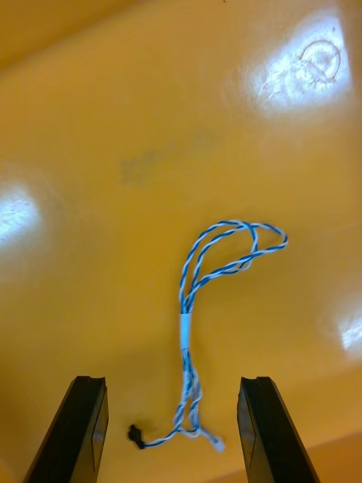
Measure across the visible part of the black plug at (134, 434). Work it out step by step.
Real span: about 1.5 cm
Edges: (128, 428), (145, 444)
Span in the image = sqrt((145 - 128)^2 + (444 - 428)^2) = 23 px
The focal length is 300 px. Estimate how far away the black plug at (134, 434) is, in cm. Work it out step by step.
Depth = focal length * real span / span in the image = 300 * 1.5 / 23 = 19.6 cm
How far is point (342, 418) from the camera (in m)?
0.18
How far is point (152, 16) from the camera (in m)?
0.13
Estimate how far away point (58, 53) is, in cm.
13.5
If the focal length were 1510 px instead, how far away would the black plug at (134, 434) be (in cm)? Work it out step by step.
Depth = focal length * real span / span in the image = 1510 * 1.5 / 23 = 98.5 cm
